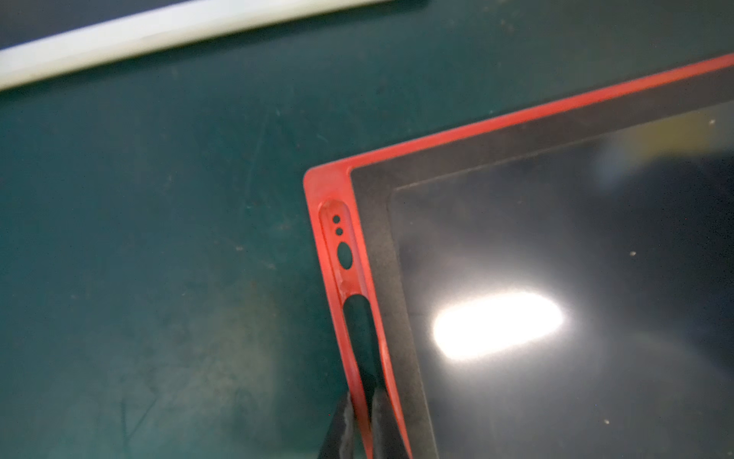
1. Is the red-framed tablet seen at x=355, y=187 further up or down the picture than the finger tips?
Up.
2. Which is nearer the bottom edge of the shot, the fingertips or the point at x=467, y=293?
The fingertips.
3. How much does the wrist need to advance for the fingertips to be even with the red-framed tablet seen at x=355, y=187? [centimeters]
2.0 cm.
